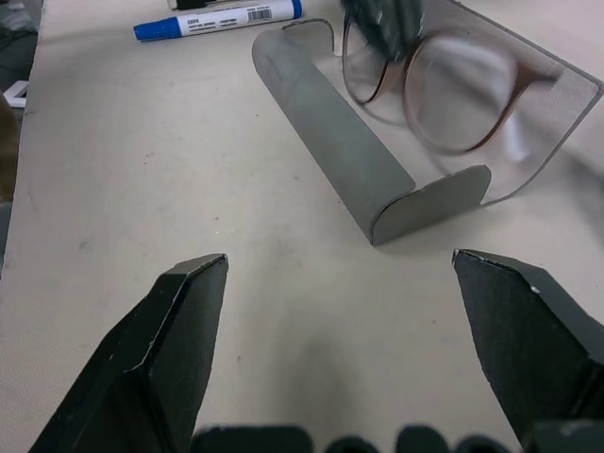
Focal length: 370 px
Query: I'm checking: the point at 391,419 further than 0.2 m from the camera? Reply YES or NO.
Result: NO.
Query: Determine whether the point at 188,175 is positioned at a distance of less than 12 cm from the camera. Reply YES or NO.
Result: NO.
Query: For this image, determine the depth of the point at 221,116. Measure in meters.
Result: 0.202 m.
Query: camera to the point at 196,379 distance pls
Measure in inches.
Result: 3.0 in.
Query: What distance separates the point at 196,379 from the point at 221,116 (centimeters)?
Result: 15.8 cm.
